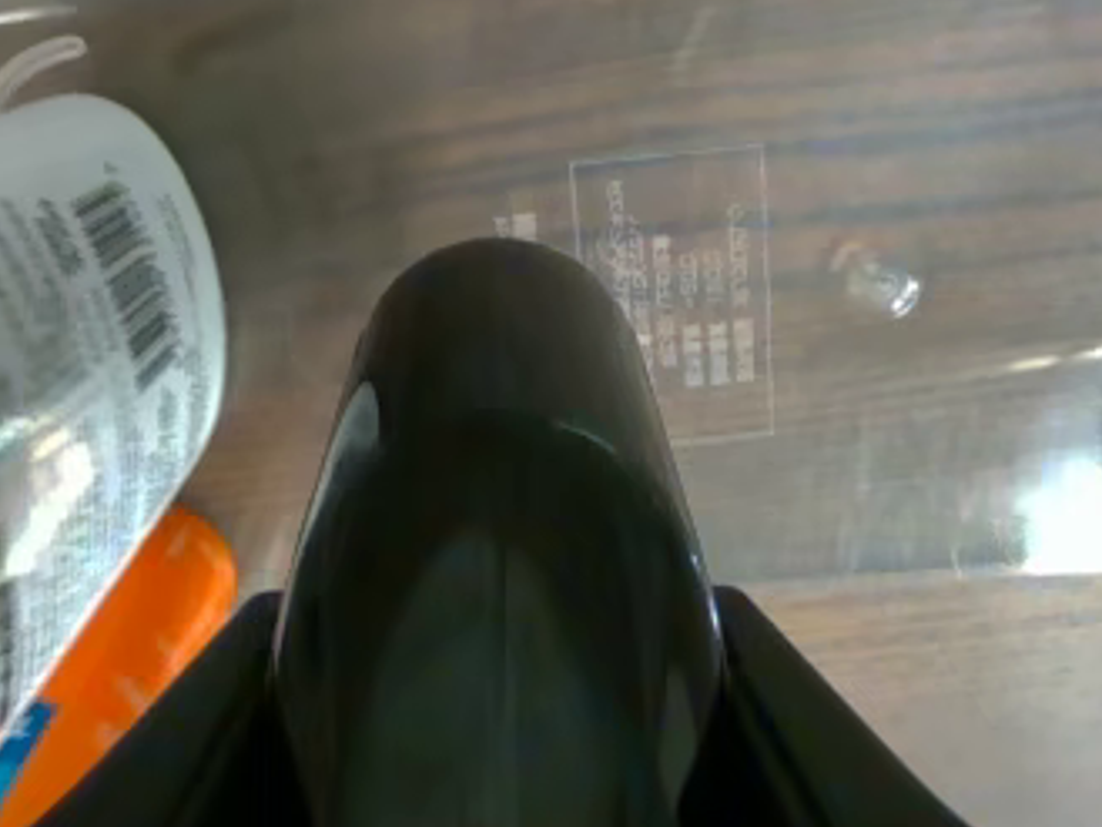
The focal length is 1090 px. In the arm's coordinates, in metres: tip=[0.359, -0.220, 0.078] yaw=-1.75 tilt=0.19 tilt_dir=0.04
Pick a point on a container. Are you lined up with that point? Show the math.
Container: at (999, 48)
Where the gripper would land: (527, 330)
Error right in the picture ≈ 0.070 m
Error up in the picture ≈ 0.046 m
Picture right, in the arm's axes = (cos(yaw), sin(yaw)) = (cos(-1.75), sin(-1.75)) = (-0.178, -0.984)
Picture up, in the arm's axes = (-sin(yaw), cos(yaw)) = (0.984, -0.178)
Move = error right × picture right + error up × picture up = 0.070 × (-0.178, -0.984) + 0.046 × (0.984, -0.178) = (0.033, -0.077) m
New position = tip + move = (0.359, -0.220) + (0.033, -0.077) = (0.392, -0.297) m
Distance to move = √(0.033² + (-0.077)²) = 0.084 m
Lined up (within 0.02 m)? 0.084 ≥ 0.02, so no
